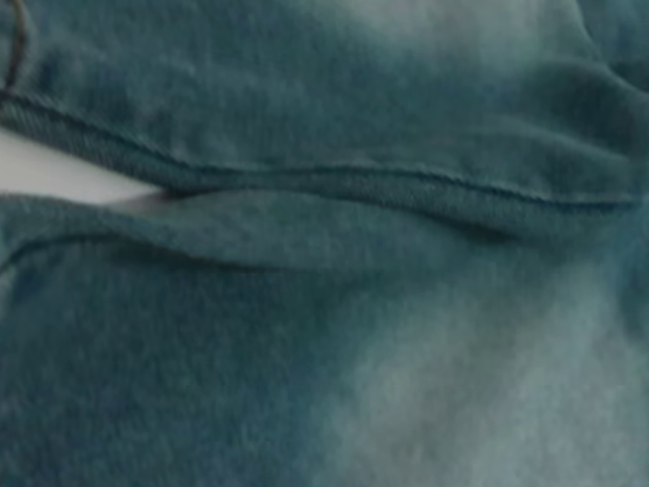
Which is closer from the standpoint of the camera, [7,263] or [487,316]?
[7,263]

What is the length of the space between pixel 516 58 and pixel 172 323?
170 mm

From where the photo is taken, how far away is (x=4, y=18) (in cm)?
19.1

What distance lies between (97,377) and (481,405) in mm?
118

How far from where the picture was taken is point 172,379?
0.700 feet

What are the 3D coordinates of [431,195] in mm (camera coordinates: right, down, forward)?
(25, -12, 256)

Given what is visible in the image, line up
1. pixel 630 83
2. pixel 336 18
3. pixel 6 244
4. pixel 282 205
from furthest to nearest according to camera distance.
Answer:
1. pixel 630 83
2. pixel 336 18
3. pixel 282 205
4. pixel 6 244

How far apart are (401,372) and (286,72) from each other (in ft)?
0.260

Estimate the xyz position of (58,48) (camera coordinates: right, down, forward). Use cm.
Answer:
(-5.0, -3.7, 20.1)

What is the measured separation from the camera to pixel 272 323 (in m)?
0.238

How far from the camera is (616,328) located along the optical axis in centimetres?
34.1

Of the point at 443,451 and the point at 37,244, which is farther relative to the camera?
the point at 443,451

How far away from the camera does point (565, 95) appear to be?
0.331m

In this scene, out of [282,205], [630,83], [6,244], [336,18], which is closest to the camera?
[6,244]

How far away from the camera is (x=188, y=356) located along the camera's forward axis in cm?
21.8

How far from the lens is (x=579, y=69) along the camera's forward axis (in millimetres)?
346

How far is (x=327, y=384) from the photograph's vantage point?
0.804 ft

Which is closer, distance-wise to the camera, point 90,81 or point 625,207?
point 90,81

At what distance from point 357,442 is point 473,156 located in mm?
78

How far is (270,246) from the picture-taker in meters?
0.215

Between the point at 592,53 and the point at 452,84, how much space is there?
0.078 metres

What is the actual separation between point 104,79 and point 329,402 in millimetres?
89

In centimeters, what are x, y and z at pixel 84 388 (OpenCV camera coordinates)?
(-4.5, 2.7, 19.9)
